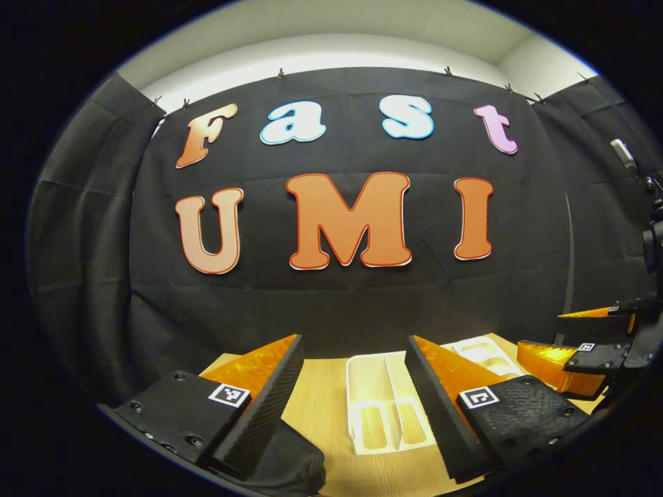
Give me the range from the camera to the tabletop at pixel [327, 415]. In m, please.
0.409 m
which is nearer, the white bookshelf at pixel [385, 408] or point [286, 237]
The white bookshelf at pixel [385, 408]
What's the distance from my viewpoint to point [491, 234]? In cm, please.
62.1 cm
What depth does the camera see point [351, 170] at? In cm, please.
64.0 cm
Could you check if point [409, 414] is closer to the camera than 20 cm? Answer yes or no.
No
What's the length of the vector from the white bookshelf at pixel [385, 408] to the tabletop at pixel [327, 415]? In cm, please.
15.4 cm
